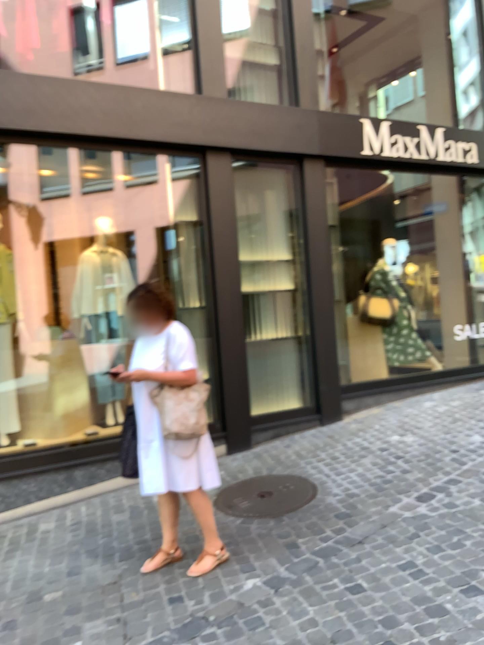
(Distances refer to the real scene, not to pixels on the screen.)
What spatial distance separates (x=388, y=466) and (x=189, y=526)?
1.59 meters

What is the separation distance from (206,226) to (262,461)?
2.14m

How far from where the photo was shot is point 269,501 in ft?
12.4

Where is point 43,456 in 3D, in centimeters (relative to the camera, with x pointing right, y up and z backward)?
(-155, -105, -422)

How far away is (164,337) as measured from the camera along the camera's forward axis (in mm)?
2963

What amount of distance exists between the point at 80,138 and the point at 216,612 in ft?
11.8

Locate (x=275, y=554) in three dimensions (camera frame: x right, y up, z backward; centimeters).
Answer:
(18, -130, -303)

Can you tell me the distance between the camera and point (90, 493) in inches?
169

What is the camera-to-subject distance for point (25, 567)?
330 cm

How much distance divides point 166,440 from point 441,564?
1485 mm

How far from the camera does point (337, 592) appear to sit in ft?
8.40

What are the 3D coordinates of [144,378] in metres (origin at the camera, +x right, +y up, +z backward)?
(-0.53, -0.31, -2.93)

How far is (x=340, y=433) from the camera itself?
4.99 meters

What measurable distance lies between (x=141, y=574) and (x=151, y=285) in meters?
1.60

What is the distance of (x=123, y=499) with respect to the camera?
162 inches

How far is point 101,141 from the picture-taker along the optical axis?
14.9 ft

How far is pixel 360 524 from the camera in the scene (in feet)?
10.6
